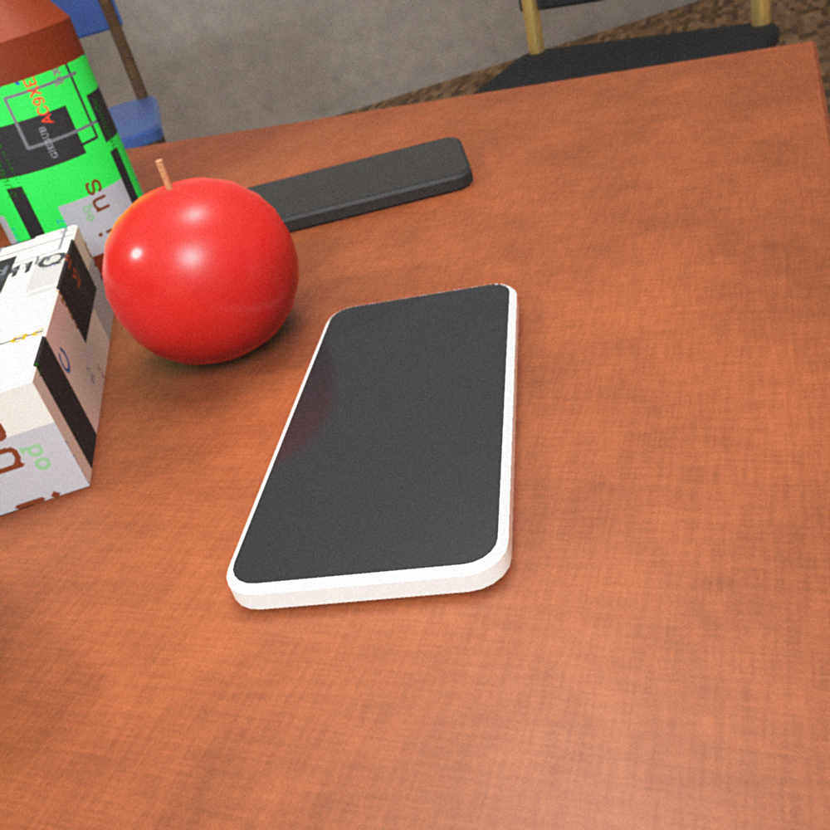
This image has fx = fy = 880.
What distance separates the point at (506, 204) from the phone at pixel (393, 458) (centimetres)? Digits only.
19.7
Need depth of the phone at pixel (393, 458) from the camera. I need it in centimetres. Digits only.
23.8
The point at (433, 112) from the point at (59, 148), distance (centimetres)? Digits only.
24.5
